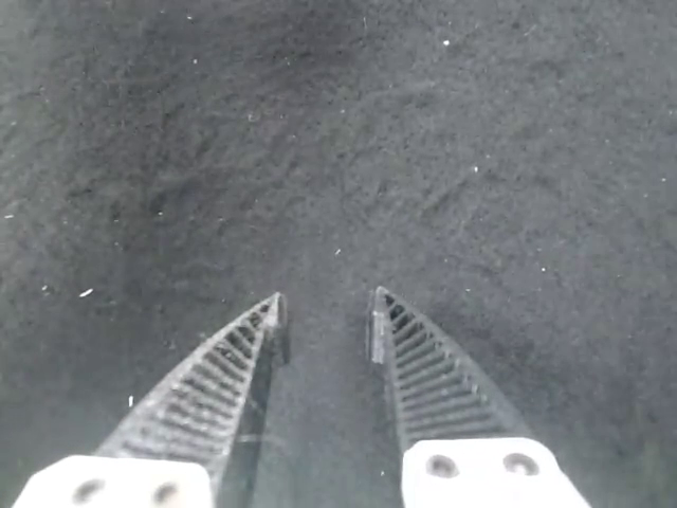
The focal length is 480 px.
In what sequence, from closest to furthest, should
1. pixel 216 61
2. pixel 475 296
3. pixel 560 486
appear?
pixel 560 486 < pixel 475 296 < pixel 216 61

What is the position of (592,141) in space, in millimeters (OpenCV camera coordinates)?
(84, -34, 156)

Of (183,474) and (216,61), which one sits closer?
(183,474)

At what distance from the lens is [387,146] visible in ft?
0.524

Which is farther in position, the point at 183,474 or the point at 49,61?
the point at 49,61

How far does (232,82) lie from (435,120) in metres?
0.071

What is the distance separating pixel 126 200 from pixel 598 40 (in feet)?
0.550

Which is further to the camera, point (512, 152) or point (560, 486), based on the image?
point (512, 152)

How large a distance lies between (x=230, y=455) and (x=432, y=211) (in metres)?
0.100

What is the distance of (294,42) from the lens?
6.65 inches

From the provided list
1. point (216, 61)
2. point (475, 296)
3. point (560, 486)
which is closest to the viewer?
point (560, 486)

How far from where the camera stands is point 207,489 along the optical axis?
72 millimetres

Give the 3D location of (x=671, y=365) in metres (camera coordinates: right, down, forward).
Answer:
(0.099, 0.035, 0.141)

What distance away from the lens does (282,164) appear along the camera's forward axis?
161 millimetres

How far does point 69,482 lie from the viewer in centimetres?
7.2

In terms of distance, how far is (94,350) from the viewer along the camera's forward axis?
0.503 ft

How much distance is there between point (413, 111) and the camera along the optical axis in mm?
162

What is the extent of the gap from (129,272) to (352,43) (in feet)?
0.355

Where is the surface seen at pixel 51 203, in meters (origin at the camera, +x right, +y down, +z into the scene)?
(-0.095, -0.015, 0.163)

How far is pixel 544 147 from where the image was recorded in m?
0.157

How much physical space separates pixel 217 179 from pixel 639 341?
140 millimetres

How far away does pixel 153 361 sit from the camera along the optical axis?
151 mm
